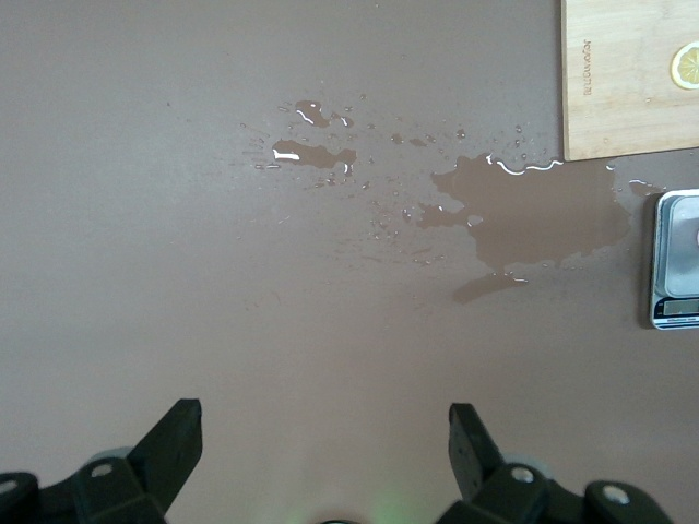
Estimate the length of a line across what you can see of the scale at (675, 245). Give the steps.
Real span ≈ 20.0 cm
Edge pixels: (674, 191), (674, 328)
Span in the image = 328 - 191 = 137 px
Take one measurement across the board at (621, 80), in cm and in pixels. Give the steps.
Real span ≈ 14.3 cm
Edge pixels: (563, 80), (672, 80)
Span in the image = 672 - 563 = 109 px
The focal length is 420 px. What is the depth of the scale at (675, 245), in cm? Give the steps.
Distance from the camera = focal length · real span / span in the image = 420 · 20.0 / 137 = 61.3 cm
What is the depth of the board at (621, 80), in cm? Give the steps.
Distance from the camera = focal length · real span / span in the image = 420 · 14.3 / 109 = 55.1 cm
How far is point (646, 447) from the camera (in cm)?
67.9
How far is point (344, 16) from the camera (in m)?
0.56
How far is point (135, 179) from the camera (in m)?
0.60
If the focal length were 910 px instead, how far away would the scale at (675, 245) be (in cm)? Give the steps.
Distance from the camera = focal length · real span / span in the image = 910 · 20.0 / 137 = 132.8 cm
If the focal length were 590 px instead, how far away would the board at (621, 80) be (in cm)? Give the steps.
Distance from the camera = focal length · real span / span in the image = 590 · 14.3 / 109 = 77.4 cm
